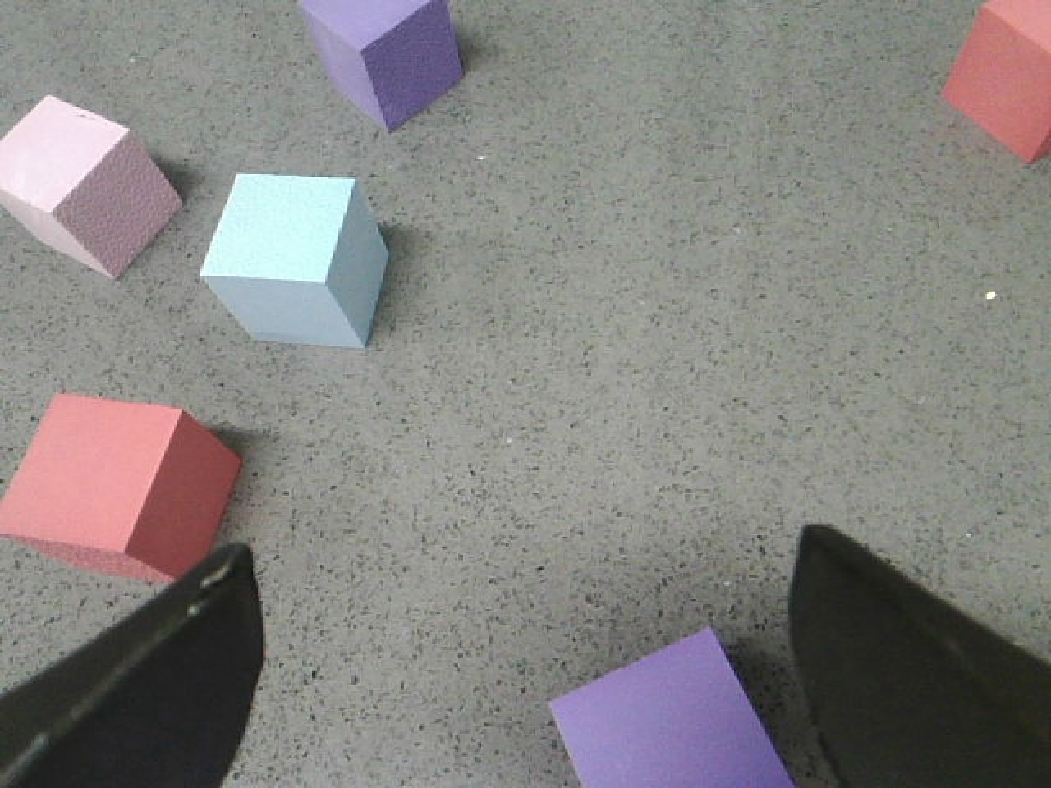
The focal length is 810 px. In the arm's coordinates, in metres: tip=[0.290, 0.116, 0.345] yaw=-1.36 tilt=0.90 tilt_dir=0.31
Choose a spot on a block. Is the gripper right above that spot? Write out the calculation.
Block: at (86, 187)
Spot straight below the gripper: (611, 738)
Gap right in the image: about -0.242 m
Gap up in the image: about 0.257 m
Image right, in the arm's axes = (cos(yaw), sin(yaw)) = (cos(-1.36), sin(-1.36)) = (0.209, -0.978)
Image up, in the arm's axes = (-sin(yaw), cos(yaw)) = (0.978, 0.209)
Move = gap right * image right + gap up * image up = -0.242 * (0.209, -0.978) + 0.257 * (0.978, 0.209) = (0.201, 0.290) m
Goal = tip + move = (0.290, 0.116) + (0.201, 0.290) = (0.491, 0.406) m
Distance to move = sqrt(0.201^2 + 0.290^2) = 0.353 m
Lined up (within 0.02 m)? 0.353 >= 0.02, so no
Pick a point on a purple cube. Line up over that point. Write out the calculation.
Purple cube: at (388, 50)
Spot straight below the gripper: (611, 738)
Gap right in the image: about -0.096 m
Gap up in the image: about 0.342 m
Image right, in the arm's axes = (cos(yaw), sin(yaw)) = (cos(-1.36), sin(-1.36)) = (0.209, -0.978)
Image up, in the arm's axes = (-sin(yaw), cos(yaw)) = (0.978, 0.209)
Move = gap right * image right + gap up * image up = -0.096 * (0.209, -0.978) + 0.342 * (0.978, 0.209) = (0.314, 0.165) m
Goal = tip + move = (0.290, 0.116) + (0.314, 0.165) = (0.604, 0.281) m
Distance to move = sqrt(0.314^2 + 0.165^2) = 0.355 m
Lined up before moving (within 0.02 m)? 0.355 >= 0.02, so no
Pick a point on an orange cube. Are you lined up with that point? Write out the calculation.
Orange cube: at (997, 82)
Spot straight below the gripper: (611, 738)
Gap right in the image: about 0.214 m
Gap up in the image: about 0.302 m
Image right, in the arm's axes = (cos(yaw), sin(yaw)) = (cos(-1.36), sin(-1.36)) = (0.209, -0.978)
Image up, in the arm's axes = (-sin(yaw), cos(yaw)) = (0.978, 0.209)
Move = gap right * image right + gap up * image up = 0.214 * (0.209, -0.978) + 0.302 * (0.978, 0.209) = (0.340, -0.146) m
Goal = tip + move = (0.290, 0.116) + (0.340, -0.146) = (0.630, -0.030) m
Distance to move = sqrt(0.340^2 + (-0.146)^2) = 0.370 m
Lined up (within 0.02 m)? 0.370 >= 0.02, so no
